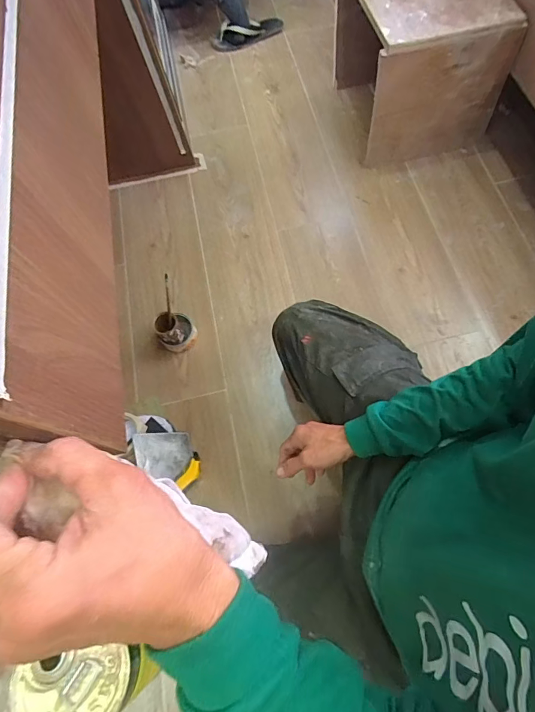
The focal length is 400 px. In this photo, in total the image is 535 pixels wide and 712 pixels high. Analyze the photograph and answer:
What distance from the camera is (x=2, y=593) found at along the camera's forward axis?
0.148m

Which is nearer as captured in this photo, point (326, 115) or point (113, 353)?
point (113, 353)

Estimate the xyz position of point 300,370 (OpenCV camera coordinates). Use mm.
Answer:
(60, 25, 685)

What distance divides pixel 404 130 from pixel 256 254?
1.655 ft

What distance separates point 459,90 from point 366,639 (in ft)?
3.792

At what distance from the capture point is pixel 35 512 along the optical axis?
19.7 centimetres

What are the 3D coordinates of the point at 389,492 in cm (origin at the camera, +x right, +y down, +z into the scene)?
(16.2, 18.0, 51.6)

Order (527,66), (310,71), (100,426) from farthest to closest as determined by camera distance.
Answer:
(310,71), (527,66), (100,426)

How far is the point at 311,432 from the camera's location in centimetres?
56.2

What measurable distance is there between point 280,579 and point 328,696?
1.299 feet

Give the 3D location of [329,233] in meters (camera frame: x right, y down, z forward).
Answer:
(0.168, -0.326, 1.040)

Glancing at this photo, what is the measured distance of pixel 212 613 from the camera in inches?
7.82

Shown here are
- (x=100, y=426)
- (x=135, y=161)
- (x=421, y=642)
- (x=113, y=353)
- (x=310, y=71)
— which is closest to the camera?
(x=100, y=426)

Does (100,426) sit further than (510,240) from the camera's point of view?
No

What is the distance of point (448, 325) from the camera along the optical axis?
910 millimetres

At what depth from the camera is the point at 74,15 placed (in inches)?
15.66

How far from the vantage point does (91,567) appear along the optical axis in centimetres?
16.2

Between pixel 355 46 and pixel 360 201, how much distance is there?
0.433 meters

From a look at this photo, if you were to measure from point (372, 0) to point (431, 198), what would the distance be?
0.468 meters

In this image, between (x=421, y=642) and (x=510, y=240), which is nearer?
(x=421, y=642)

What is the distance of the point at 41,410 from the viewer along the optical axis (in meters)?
0.206

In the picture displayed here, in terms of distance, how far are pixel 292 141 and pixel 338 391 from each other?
0.897m

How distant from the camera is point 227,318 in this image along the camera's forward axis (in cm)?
98.2
